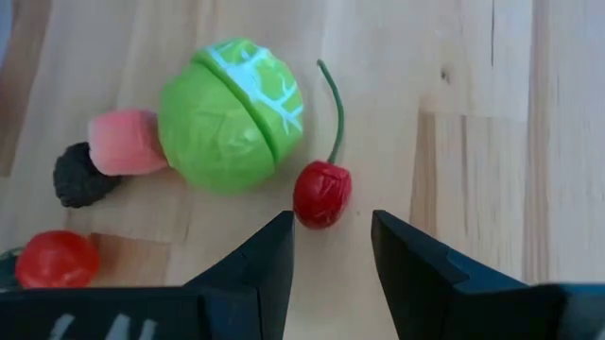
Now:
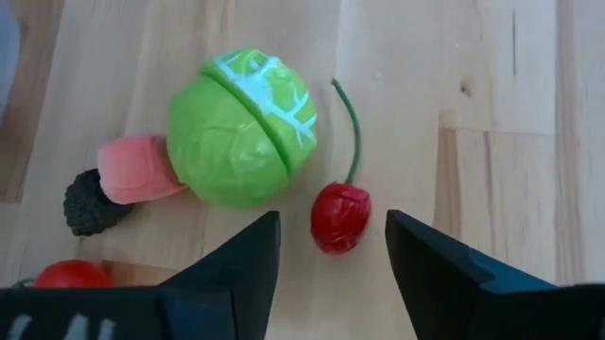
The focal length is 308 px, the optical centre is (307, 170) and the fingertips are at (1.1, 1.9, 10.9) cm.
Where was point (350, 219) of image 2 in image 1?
[331, 196]
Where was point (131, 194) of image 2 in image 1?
[120, 167]
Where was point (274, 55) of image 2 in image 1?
[264, 46]
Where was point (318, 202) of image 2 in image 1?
[301, 179]
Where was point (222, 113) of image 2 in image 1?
[212, 100]
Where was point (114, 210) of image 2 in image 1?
[103, 182]
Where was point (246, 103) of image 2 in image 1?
[235, 91]
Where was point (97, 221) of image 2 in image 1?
[86, 193]
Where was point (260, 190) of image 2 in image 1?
[247, 176]
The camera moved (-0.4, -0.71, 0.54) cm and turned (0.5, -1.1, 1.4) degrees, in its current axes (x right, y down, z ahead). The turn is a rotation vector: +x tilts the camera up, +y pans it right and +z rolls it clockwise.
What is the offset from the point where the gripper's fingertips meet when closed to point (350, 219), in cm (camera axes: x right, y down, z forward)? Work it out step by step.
Match in image 1: (331, 196)
Lens distortion: small
Without the rotation = (331, 196) rotated by (-0.5, 1.1, -1.4) degrees = (338, 198)
Parallax in y = 198 − 219 = -21 px
Pixels from centre = 198 − 170 = 28 px
Depth = (focal length × move down − pixels from centre × move ahead) ÷ parallax = (308 × (-0.71) − 28 × 0.54) ÷ (-21) = (-218.68 − 15.12) ÷ (-21) = -233.8 ÷ (-21) = 11.1 cm
Right of the camera = (x − centre x) × depth ÷ focal length = (350 − 307) × 11.1 ÷ 308 = 1.5 cm
Down from the camera = (y − centre y) × depth ÷ focal length = (219 − 170) × 11.1 ÷ 308 = 1.8 cm
Offset = (right, down, depth) − fingertips = (1.5, 1.8, 11.1) − (1.1, 1.9, 10.9) = (0.4, -0.1, 0.2) cm
If I closed now, would that point be between the fingertips? yes
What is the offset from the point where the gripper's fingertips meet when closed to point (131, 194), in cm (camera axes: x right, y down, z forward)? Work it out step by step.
Match in image 1: (120, 167)
Lens distortion: small
Without the rotation = (120, 167) rotated by (-0.5, 1.1, -1.4) degrees = (128, 174)
Parallax in y = 174 − 194 = -20 px
Pixels from centre = 174 − 170 = 4 px
Depth = (focal length × move down − pixels from centre × move ahead) ÷ parallax = (308 × (-0.71) − 4 × 0.54) ÷ (-20) = (-218.68 − 2.16) ÷ (-20) = -220.84 ÷ (-20) = 11.0 cm
Right of the camera = (x − centre x) × depth ÷ focal length = (131 − 307) × 11.0 ÷ 308 = -6.3 cm
Down from the camera = (y − centre y) × depth ÷ focal length = (194 − 170) × 11.0 ÷ 308 = 0.9 cm
Offset = (right, down, depth) − fingertips = (-6.3, 0.9, 11.0) − (1.1, 1.9, 10.9) = (-7.4, -1.0, 0.1) cm
If I closed now, would that point be between the fingertips? no
